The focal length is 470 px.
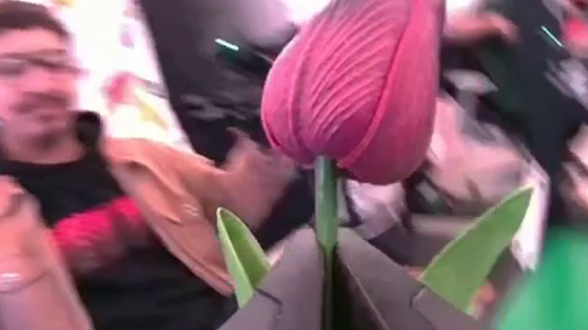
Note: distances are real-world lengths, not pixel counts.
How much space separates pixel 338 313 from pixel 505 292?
65.5 centimetres

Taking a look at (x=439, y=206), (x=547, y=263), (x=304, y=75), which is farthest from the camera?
(x=439, y=206)

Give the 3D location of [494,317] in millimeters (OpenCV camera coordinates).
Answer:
(260, 200, 609)

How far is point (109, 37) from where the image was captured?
6.313 feet

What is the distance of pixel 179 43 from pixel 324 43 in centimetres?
224.8

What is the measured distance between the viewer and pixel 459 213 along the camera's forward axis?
2.946 ft

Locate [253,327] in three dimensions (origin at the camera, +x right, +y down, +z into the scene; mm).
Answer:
(-5, 22, 61)

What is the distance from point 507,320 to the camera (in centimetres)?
59.7

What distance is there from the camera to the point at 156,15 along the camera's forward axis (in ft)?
6.940

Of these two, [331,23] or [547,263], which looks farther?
[547,263]

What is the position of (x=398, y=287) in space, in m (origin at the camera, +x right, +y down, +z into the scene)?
(0.017, 0.020, 0.075)

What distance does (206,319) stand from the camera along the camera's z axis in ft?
2.602

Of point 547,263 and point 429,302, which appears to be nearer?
point 429,302

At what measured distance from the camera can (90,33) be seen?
1852mm

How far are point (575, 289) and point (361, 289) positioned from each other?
2.213ft

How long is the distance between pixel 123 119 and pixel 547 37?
168.4 centimetres

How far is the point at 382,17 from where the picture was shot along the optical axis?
9.5cm

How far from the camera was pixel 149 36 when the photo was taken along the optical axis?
81.97 inches

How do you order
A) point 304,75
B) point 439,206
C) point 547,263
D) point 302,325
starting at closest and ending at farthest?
point 302,325, point 304,75, point 547,263, point 439,206

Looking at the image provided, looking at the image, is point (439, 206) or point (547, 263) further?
point (439, 206)

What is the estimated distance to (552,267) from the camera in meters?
0.682

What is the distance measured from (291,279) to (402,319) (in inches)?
0.79

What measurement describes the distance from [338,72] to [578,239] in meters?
0.791
